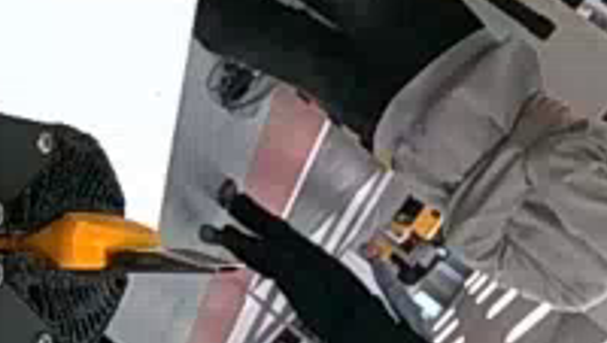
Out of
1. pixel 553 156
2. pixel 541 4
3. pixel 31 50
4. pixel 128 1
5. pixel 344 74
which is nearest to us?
pixel 31 50

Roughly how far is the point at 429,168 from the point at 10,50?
0.965m

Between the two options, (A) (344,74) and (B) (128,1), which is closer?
(B) (128,1)

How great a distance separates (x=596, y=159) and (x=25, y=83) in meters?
1.002

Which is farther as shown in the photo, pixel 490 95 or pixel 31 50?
pixel 490 95

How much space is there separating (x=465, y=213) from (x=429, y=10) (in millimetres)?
398

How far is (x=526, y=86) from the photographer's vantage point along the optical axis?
1254 mm

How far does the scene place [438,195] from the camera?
4.402 ft

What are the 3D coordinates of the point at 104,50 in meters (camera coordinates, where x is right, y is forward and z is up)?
(-0.154, 0.532, 0.093)

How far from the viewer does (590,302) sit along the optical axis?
1244 mm

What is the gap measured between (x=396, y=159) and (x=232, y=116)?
1699mm

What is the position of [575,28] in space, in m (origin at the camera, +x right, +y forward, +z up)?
(1.080, 2.636, 0.564)

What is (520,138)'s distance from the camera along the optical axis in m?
1.234

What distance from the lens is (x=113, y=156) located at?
2.124 feet

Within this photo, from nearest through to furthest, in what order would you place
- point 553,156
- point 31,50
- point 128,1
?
point 31,50 < point 128,1 < point 553,156

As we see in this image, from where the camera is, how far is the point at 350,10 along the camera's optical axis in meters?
1.339

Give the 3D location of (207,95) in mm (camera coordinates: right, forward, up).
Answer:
(-368, 2624, 289)

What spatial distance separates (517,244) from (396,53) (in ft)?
1.452

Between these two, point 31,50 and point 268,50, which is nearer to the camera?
point 31,50

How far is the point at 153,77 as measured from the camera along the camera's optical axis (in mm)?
618

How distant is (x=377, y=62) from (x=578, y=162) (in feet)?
1.418

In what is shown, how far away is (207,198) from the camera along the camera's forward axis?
3.339m

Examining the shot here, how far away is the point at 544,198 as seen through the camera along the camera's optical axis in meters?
1.209
